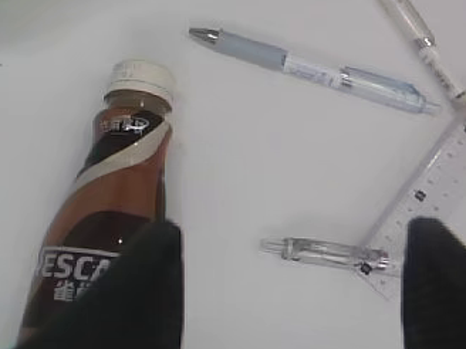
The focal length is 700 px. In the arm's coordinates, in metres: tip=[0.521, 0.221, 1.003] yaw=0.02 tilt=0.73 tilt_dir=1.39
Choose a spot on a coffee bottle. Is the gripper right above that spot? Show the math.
Coffee bottle: pixel (115, 197)
Going straight down, the gripper lands at: (199, 315)
Error right in the picture ≈ -0.043 m
Error up in the picture ≈ 0.047 m
Picture right, in the arm's axes = (cos(yaw), sin(yaw)) = (cos(0.02), sin(0.02)) = (1.000, 0.020)
Picture up, in the arm's axes = (-sin(yaw), cos(yaw)) = (-0.020, 1.000)
Move = error right * picture right + error up * picture up = -0.043 * (1.000, 0.020) + 0.047 * (-0.020, 1.000) = (-0.044, 0.046) m
New position = tip + move = (0.521, 0.221) + (-0.044, 0.046) = (0.477, 0.267) m
Distance to move = sqrt((-0.044)^2 + 0.046^2) = 0.064 m
Lined up (within 0.02 m)? 0.064 >= 0.02, so no
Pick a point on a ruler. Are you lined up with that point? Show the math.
Ruler: pixel (456, 159)
Going straight down, the gripper lands at: (199, 315)
Error right in the picture ≈ 0.137 m
Error up in the picture ≈ 0.084 m
Picture right, in the arm's axes = (cos(yaw), sin(yaw)) = (cos(0.02), sin(0.02)) = (1.000, 0.020)
Picture up, in the arm's axes = (-sin(yaw), cos(yaw)) = (-0.020, 1.000)
Move = error right * picture right + error up * picture up = 0.137 * (1.000, 0.020) + 0.084 * (-0.020, 1.000) = (0.135, 0.087) m
New position = tip + move = (0.521, 0.221) + (0.135, 0.087) = (0.656, 0.308) m
Distance to move = sqrt(0.135^2 + 0.087^2) = 0.161 m
Lined up (within 0.02 m)? 0.161 >= 0.02, so no
